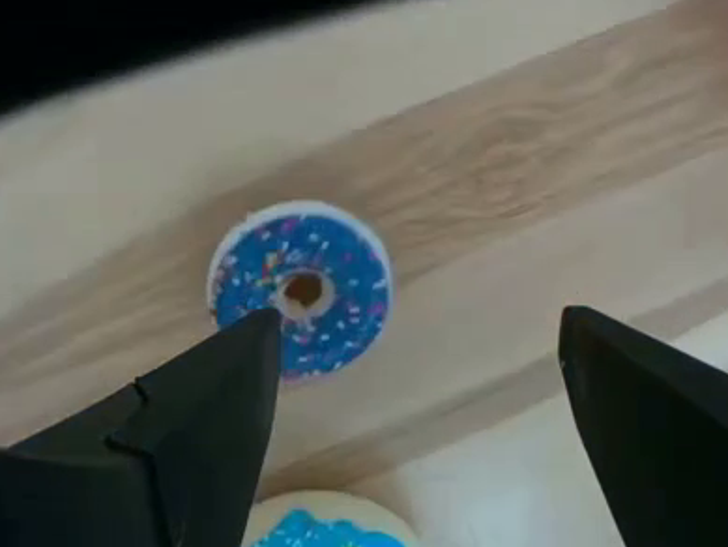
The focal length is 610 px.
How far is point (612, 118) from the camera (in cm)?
18.1
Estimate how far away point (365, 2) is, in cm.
16.3
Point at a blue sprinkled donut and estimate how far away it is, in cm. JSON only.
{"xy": [302, 255], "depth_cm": 16.3}
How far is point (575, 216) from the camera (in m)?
0.189
